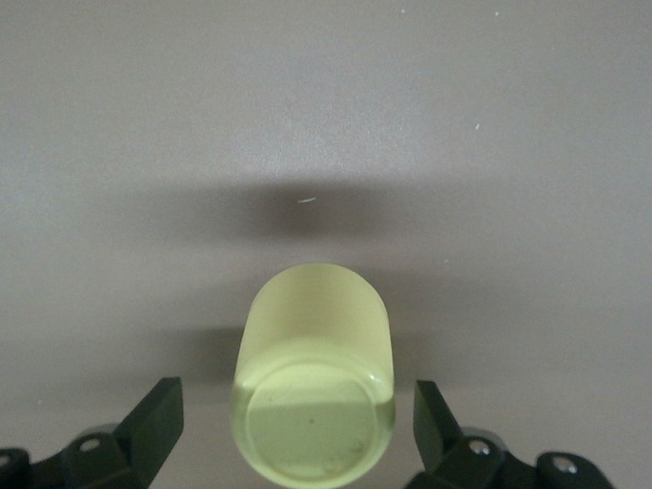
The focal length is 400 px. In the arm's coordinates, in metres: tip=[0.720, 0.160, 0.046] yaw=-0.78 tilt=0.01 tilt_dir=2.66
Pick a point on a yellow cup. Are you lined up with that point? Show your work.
Yellow cup: at (313, 392)
Where the gripper would land: (302, 389)
Gap right in the picture ≈ 0.006 m
Gap up in the picture ≈ 0.017 m
Picture right, in the arm's axes = (cos(yaw), sin(yaw)) = (cos(-0.78), sin(-0.78)) = (0.711, -0.703)
Picture up, in the arm's axes = (-sin(yaw), cos(yaw)) = (0.703, 0.711)
Move = gap right × picture right + gap up × picture up = 0.006 × (0.711, -0.703) + 0.017 × (0.703, 0.711) = (0.016, 0.008) m
Goal = tip + move = (0.720, 0.160) + (0.016, 0.008) = (0.736, 0.168) m
Distance to move = √(0.016² + 0.008²) = 0.018 m
Lined up (within 0.02 m)? 0.018 < 0.02, so yes
